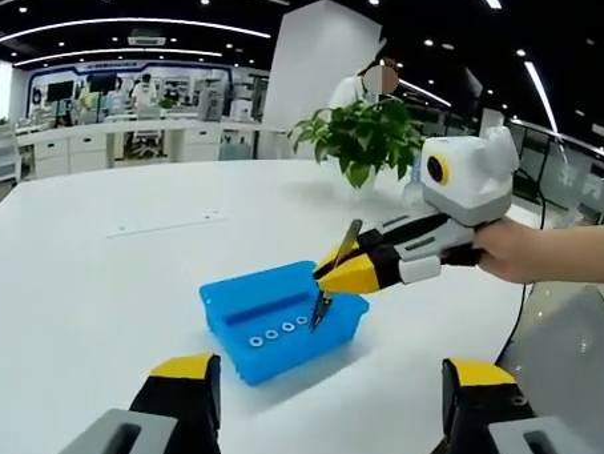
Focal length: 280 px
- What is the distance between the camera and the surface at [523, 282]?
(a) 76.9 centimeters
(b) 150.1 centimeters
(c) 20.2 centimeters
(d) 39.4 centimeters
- c
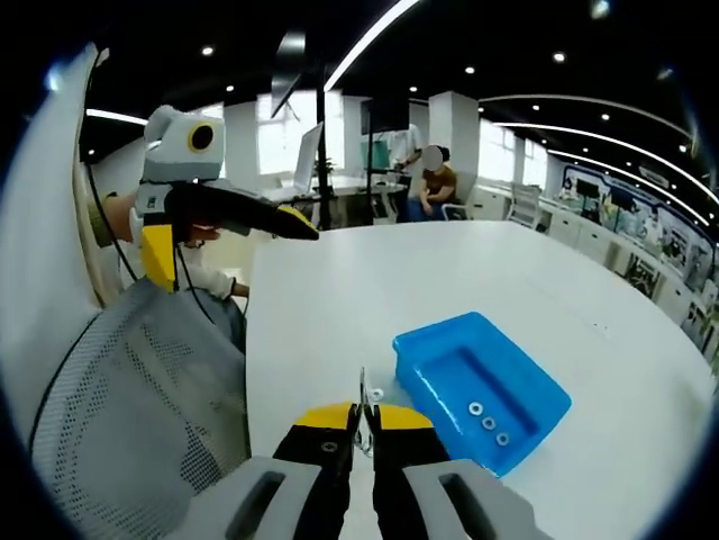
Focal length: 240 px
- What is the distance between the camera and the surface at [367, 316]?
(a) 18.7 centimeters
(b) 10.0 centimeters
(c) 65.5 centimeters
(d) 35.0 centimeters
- d
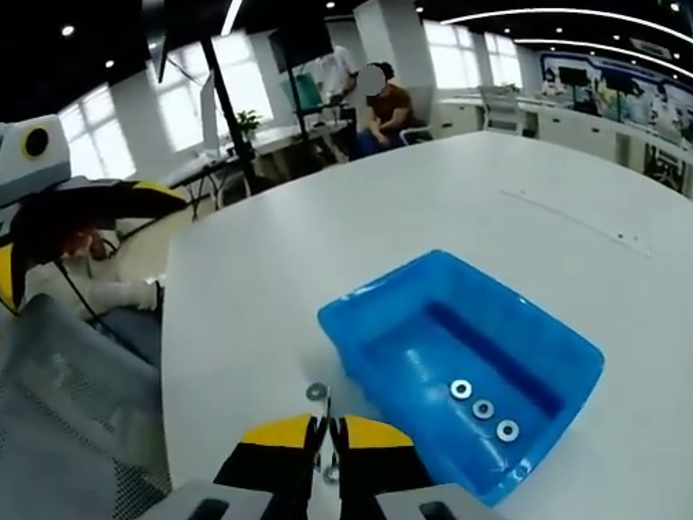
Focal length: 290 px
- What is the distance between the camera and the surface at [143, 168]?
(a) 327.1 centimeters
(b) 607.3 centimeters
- a
